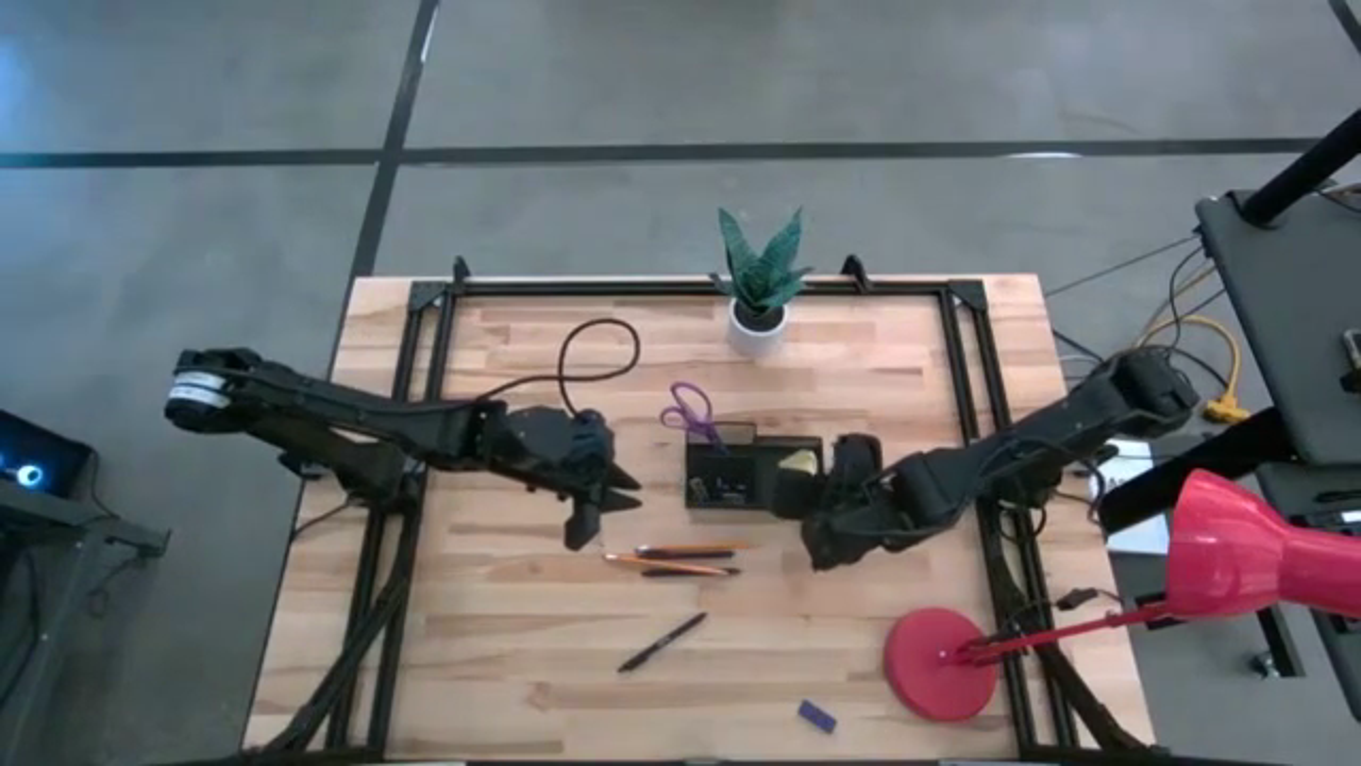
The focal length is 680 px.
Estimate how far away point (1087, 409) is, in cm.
64.3
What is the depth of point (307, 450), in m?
0.809
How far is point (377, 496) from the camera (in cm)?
91.3
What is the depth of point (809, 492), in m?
0.818
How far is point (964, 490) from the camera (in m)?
0.667
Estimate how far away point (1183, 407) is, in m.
0.664
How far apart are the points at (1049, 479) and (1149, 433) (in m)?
0.225
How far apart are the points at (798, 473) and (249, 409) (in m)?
0.597
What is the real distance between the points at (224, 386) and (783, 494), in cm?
62.2
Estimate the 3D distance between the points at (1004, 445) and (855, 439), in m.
0.193
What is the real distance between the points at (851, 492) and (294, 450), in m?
0.665
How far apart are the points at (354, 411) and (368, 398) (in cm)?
2.0
